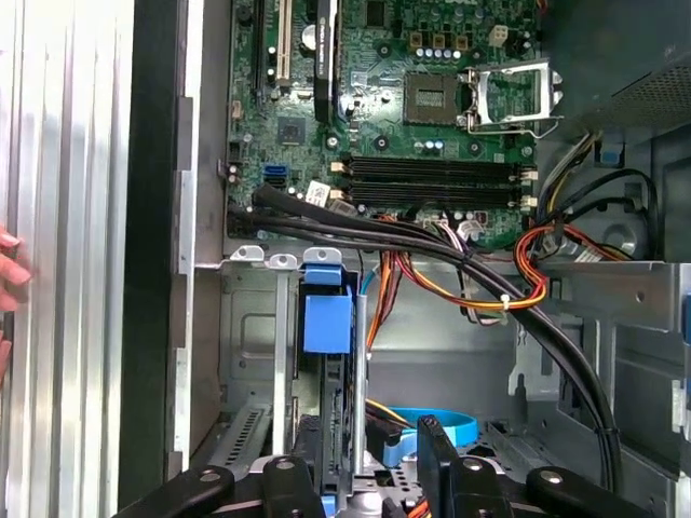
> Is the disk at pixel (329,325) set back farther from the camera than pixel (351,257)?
No.
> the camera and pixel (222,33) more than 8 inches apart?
Yes.
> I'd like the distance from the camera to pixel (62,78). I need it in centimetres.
35
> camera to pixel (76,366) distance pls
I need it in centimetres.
34
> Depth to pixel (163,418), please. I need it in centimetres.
18
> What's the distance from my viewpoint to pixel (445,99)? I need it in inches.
13
